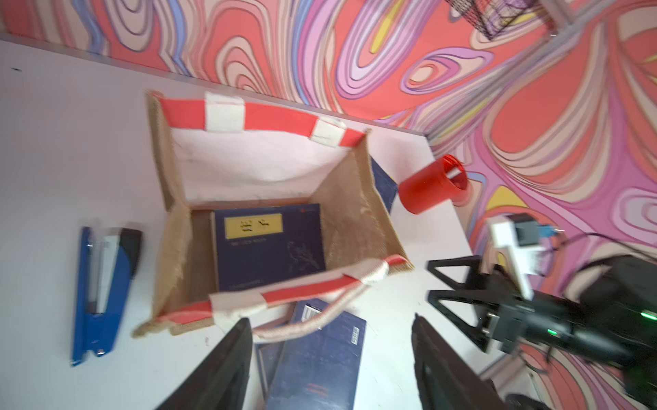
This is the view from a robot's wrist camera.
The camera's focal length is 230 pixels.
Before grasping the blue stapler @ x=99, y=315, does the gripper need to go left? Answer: Yes.
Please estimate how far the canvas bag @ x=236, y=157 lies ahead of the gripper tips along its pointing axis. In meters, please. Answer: Roughly 0.22 m.
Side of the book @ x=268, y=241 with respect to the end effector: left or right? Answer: Left, judging by the image.
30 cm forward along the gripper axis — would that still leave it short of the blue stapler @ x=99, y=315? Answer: No.
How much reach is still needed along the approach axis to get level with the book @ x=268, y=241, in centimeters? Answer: Something like 25 cm.
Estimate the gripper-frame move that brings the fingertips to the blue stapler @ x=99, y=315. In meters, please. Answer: It's 0.28 m left, 0.15 m down and 0.13 m forward.
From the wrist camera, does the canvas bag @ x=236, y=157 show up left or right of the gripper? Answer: For the canvas bag @ x=236, y=157, it's left.
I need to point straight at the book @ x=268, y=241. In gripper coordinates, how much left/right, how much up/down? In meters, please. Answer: To line the gripper up with the book @ x=268, y=241 in its own frame, it should move 0.10 m left and 0.14 m down.
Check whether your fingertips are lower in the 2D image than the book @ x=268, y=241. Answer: Yes.
